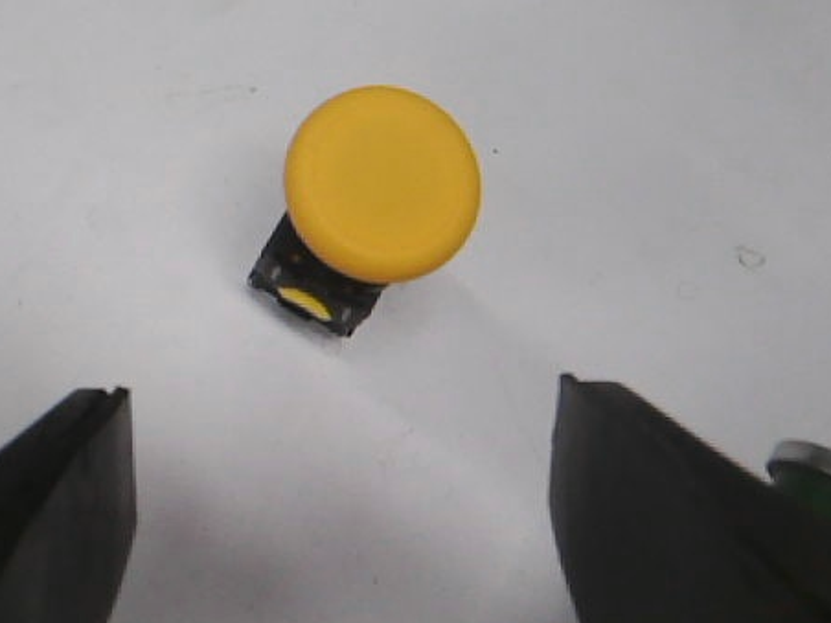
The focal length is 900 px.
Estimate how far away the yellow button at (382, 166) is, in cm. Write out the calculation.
True size ≈ 3.8 cm
Edges: (382, 87), (382, 282)
Size in pixels = 282 - 87 = 195 px
Depth = focal length * true size / size in pixels = 900 * 3.8 / 195 = 17.5 cm
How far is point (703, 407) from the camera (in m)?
0.250
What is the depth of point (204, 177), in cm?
24.1
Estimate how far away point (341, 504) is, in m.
0.225
